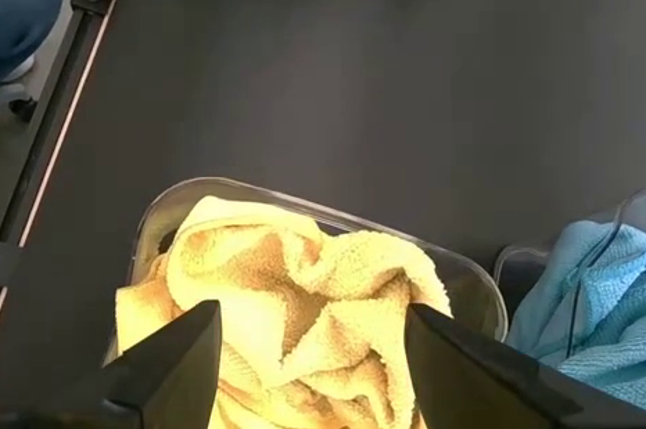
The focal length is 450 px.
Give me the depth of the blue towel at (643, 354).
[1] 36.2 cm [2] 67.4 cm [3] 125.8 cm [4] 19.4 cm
[4]
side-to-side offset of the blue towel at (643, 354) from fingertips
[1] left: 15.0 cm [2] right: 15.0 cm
[2]
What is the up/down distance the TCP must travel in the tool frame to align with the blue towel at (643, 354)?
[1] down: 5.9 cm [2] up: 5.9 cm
[1]
